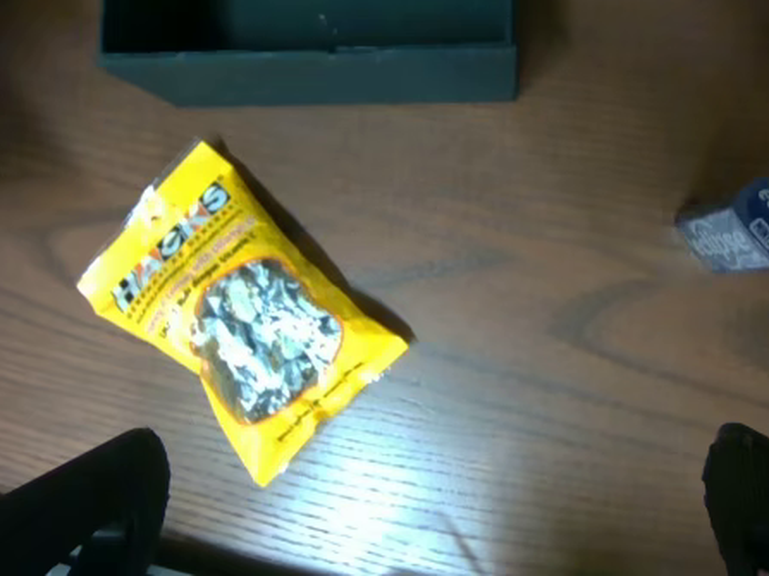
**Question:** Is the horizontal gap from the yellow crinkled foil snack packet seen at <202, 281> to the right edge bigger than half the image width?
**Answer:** Yes

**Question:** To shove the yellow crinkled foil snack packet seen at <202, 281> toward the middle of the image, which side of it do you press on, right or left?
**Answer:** Left

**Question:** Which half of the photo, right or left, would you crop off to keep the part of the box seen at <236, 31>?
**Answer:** Right

